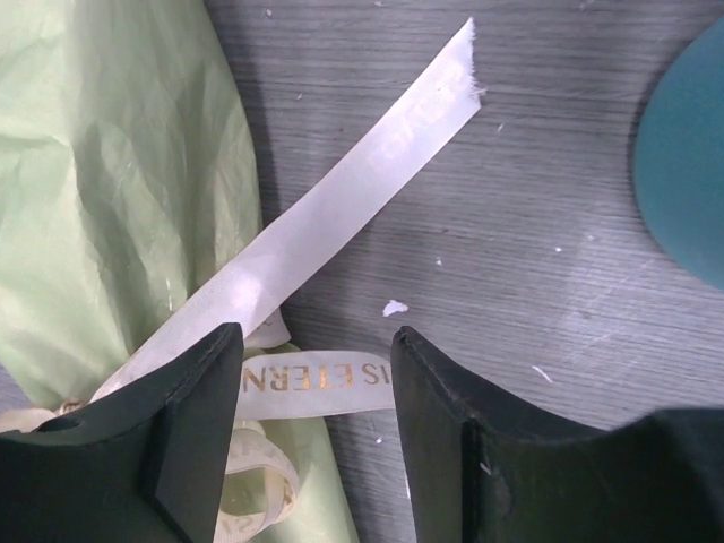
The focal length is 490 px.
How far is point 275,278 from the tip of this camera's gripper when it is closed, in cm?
4.0

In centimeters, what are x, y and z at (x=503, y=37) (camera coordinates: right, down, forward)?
(5.1, -8.4, 18.1)

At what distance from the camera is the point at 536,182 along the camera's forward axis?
188 millimetres

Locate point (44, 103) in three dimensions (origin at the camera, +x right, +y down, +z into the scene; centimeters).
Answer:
(-8.8, -4.7, 12.8)

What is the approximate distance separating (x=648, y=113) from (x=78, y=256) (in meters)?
0.18

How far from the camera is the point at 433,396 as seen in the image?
0.307ft

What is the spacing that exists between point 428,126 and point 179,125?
9.2 cm

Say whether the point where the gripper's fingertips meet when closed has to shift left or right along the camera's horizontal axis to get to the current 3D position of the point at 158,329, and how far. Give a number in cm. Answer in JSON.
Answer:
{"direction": "left", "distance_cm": 5.3}

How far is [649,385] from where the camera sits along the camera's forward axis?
195 mm

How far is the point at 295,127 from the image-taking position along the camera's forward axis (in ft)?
0.66

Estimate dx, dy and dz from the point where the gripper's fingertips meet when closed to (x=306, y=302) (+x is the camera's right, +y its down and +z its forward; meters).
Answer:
(-0.010, -0.006, 0.068)

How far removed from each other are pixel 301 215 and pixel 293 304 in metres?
0.05

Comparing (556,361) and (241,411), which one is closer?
(241,411)

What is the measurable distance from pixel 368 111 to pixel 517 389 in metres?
0.13

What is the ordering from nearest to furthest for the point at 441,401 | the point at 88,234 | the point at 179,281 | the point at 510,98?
1. the point at 441,401
2. the point at 88,234
3. the point at 179,281
4. the point at 510,98

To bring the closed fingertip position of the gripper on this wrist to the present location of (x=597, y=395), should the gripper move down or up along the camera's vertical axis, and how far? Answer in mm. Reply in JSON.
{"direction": "down", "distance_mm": 29}

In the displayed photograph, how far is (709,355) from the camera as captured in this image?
0.620 ft

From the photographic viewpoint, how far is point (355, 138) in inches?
7.79

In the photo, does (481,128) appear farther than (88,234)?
Yes

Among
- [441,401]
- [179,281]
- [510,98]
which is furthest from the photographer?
[510,98]

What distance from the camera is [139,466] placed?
6.5 centimetres

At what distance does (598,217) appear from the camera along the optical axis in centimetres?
18.7

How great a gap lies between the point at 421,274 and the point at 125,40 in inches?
5.27

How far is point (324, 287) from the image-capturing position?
213 mm

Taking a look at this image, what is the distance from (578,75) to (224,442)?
0.17 metres

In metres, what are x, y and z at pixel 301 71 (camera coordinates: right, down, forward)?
(-0.025, -0.081, 0.197)
